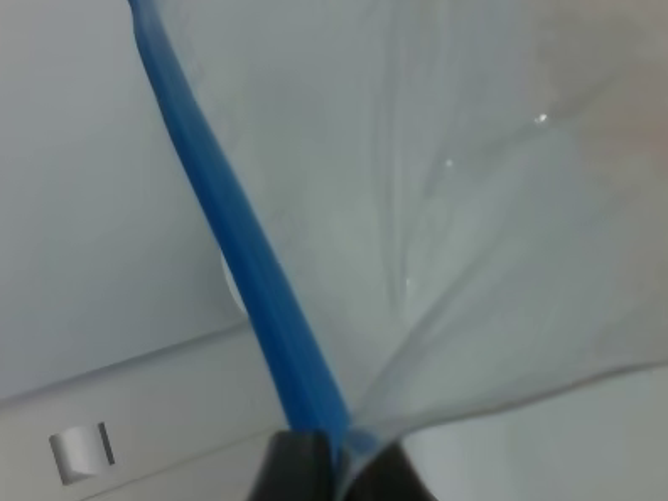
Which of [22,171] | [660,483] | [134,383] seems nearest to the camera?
[660,483]

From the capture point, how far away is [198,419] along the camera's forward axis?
1.098m

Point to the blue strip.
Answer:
[216,220]

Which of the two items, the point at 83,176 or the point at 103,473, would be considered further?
the point at 103,473

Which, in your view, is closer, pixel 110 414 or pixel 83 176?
pixel 83 176

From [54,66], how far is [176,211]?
0.443 ft

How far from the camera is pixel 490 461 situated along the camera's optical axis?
1.348ft

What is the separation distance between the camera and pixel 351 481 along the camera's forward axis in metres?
0.102

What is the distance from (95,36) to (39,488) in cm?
59.9

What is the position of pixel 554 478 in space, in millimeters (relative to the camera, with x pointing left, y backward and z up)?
(-77, -363, -80)

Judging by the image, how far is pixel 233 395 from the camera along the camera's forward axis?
109.6 centimetres

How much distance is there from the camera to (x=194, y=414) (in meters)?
1.095

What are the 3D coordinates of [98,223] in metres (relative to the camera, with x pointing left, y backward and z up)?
(0.169, -0.726, 0.019)

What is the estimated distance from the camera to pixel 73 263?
73.3 centimetres

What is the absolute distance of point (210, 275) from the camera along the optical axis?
768 mm

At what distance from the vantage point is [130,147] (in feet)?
2.330

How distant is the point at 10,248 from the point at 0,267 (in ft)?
0.053

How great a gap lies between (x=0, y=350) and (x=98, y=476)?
395 mm
